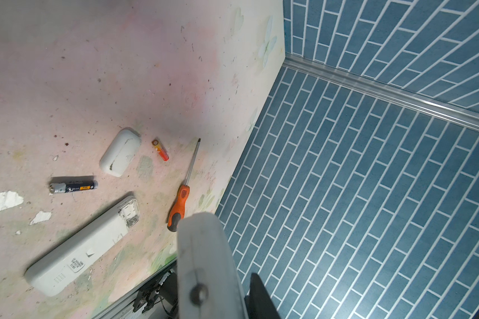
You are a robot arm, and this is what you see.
The small white cover measures 3 cm across.
The camera's distance to the black battery at pixel column 74, row 186 comes out to 20 cm.
The camera's distance to the orange-handled screwdriver comes out to 41 cm.
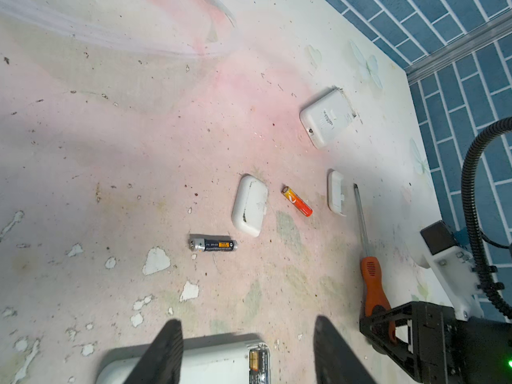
The white cover measures 3 cm across.
The camera's distance to the black battery at pixel column 212, row 244 comes out to 23 cm.
The camera's distance to the white cover comes out to 26 cm.
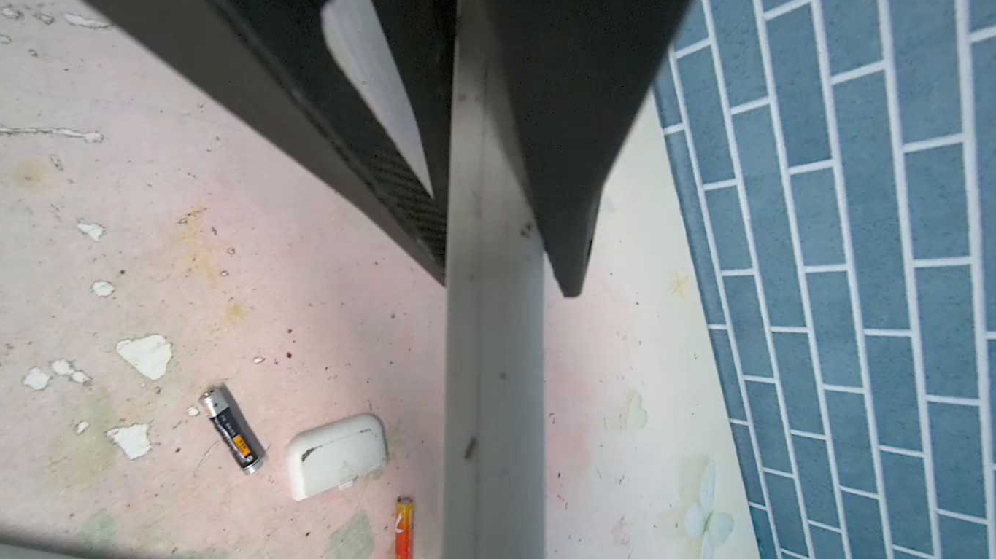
The camera's distance to the long grey-white remote control comes out to 7 cm.
The camera's distance to the small white cover comes out to 27 cm.
